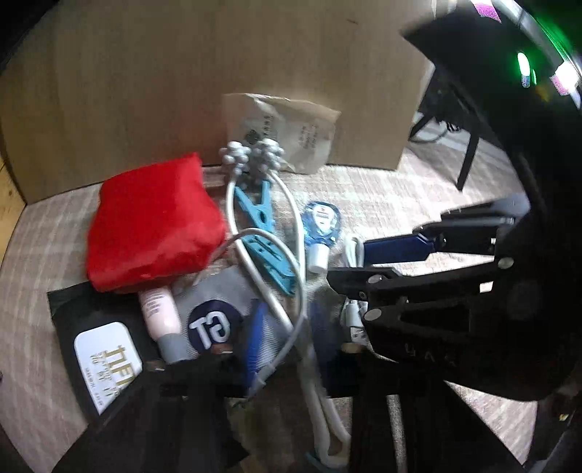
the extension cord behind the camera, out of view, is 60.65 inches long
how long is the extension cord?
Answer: the extension cord is 60.65 inches long.
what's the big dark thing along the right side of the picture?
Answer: it's a black mechanical part that looks like part of the gripper.
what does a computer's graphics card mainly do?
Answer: it handles drawing the images that show up on the screen.
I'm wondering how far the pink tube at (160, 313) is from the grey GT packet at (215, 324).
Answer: Looks like 34 mm.
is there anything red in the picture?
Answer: yes, there is
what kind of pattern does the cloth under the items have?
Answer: a faint check pattern
